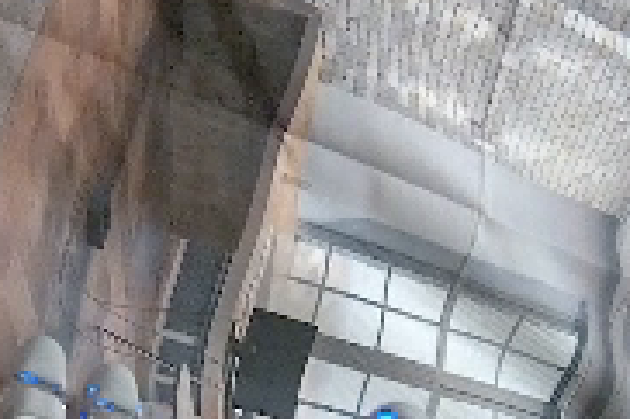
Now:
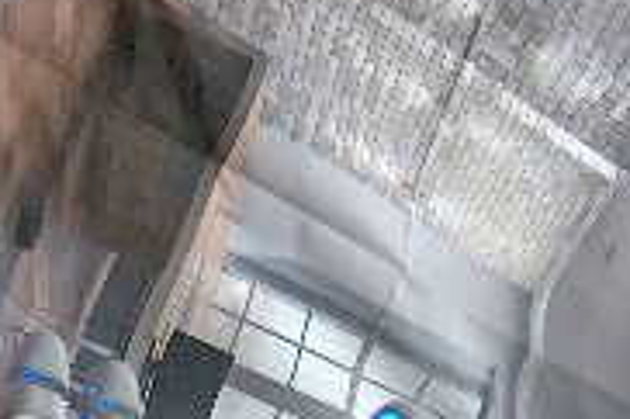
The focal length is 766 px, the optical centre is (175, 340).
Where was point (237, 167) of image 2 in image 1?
[300, 132]
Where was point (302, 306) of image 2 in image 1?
[381, 265]
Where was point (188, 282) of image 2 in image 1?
[263, 257]
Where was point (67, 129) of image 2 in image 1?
[125, 119]
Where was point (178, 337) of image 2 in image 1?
[258, 315]
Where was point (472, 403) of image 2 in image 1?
[567, 340]
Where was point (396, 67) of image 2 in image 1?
[452, 2]
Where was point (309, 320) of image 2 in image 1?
[390, 278]
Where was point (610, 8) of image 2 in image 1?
out of view
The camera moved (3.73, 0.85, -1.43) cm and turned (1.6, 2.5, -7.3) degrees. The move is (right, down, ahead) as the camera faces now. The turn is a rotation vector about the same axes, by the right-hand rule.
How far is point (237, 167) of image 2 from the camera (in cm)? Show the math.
In image 1: (300, 132)
Lens distortion: small, but non-square pixels can throw off triangulation
Estimated depth: about 60.4 cm
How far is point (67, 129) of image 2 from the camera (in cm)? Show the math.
In image 1: (125, 119)
Lens distortion: small, but non-square pixels can throw off triangulation
Estimated depth: about 56.7 cm
